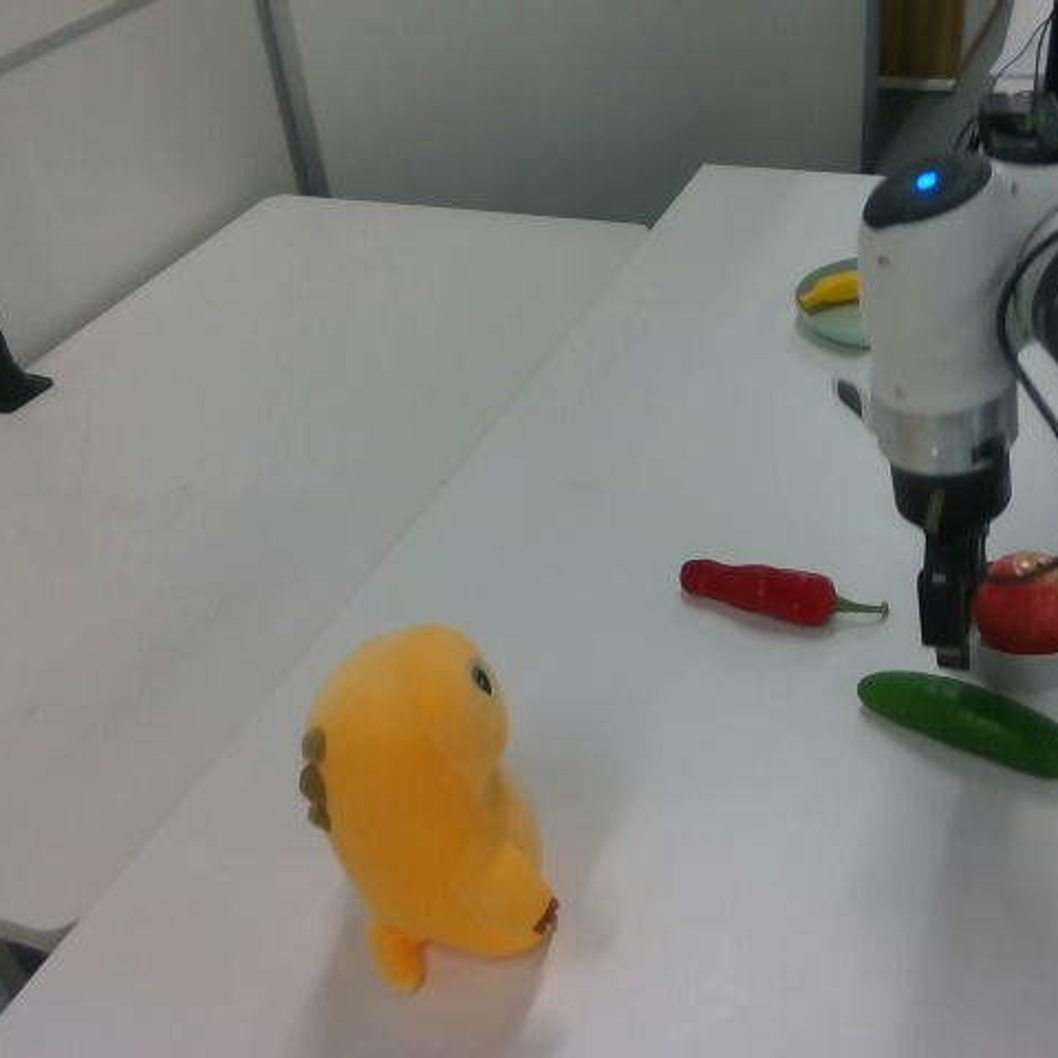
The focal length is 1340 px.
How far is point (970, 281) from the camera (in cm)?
73.2
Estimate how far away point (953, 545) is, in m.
0.860
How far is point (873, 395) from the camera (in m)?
0.818
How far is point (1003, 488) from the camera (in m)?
0.846
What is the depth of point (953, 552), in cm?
86.4
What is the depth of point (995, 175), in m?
0.723
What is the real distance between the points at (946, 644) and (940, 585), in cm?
4.9
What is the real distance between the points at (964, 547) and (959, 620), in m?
0.047
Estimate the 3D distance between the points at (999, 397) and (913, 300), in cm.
9.2
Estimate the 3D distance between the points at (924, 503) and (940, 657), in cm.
12.2
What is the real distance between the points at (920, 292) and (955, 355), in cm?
4.8
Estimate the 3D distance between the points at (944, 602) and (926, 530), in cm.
4.8
